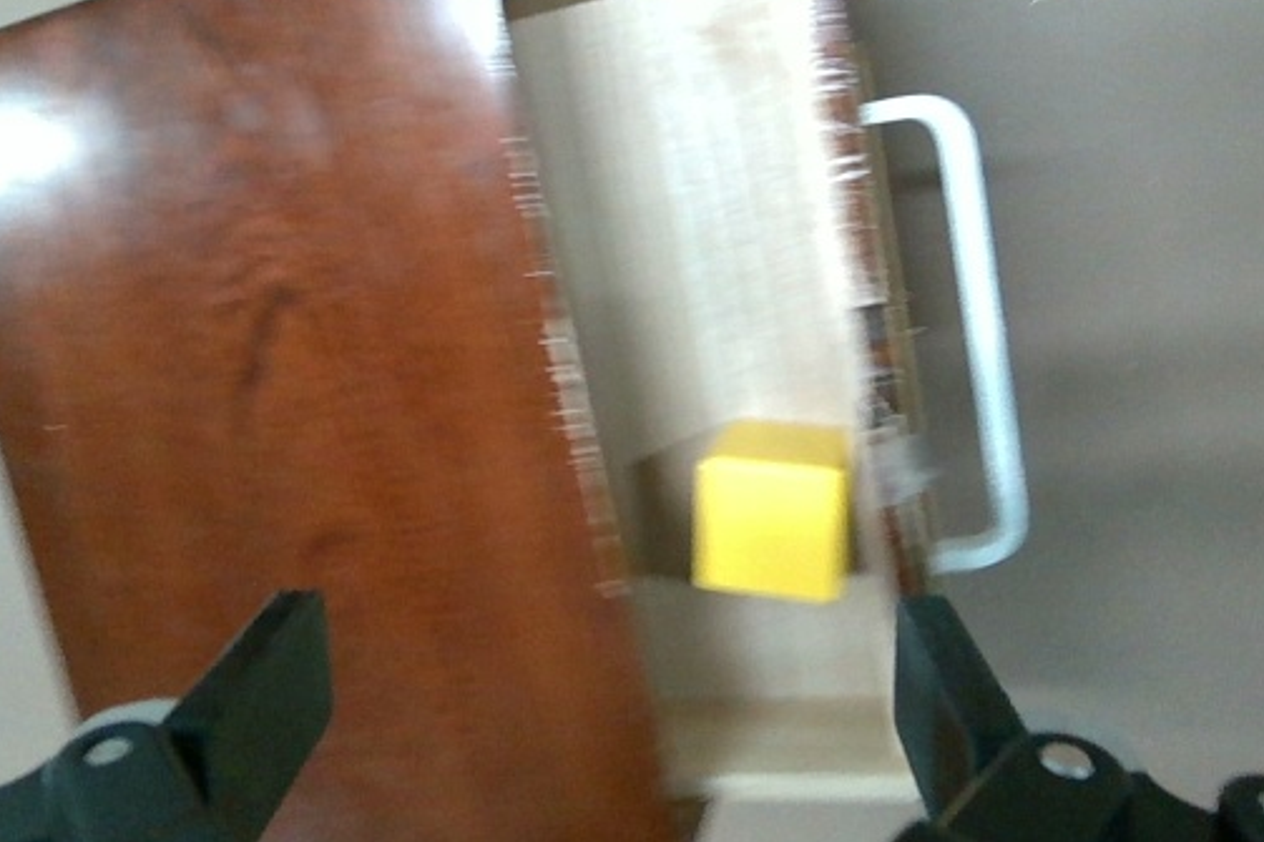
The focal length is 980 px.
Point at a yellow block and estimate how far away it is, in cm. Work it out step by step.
Location: (772, 483)
Opposite edges: (764, 594), (780, 424)
Span in the image = √((780 − 764)² + (594 − 424)²) = 171 px
True span ≈ 5.9 cm
Depth = focal length × true span ÷ span in the image = 980 × 5.9 ÷ 171 = 33.8 cm
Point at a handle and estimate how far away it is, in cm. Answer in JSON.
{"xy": [961, 554], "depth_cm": 35.7}
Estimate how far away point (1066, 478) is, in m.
0.47
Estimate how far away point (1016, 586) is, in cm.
48.5
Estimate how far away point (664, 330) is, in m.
0.35
